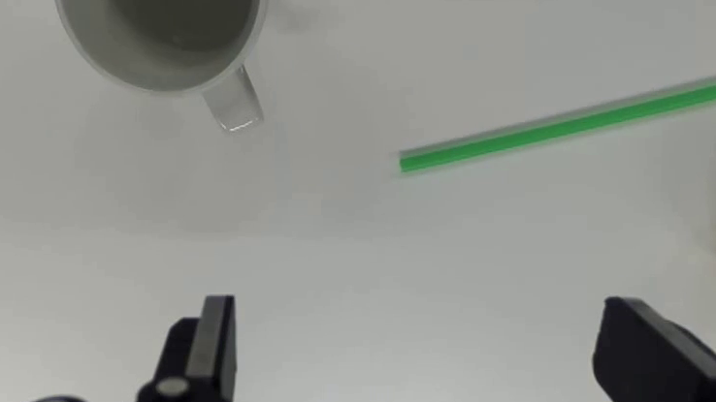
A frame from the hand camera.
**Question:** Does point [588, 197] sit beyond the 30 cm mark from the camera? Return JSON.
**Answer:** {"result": true}

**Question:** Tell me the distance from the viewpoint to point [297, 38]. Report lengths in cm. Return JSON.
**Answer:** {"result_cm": 37.6}

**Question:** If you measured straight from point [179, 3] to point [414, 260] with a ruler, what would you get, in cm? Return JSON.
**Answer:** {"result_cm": 20.3}

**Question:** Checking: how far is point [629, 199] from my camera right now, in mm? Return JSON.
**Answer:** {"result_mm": 410}

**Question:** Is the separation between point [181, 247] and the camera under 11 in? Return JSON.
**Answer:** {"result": false}

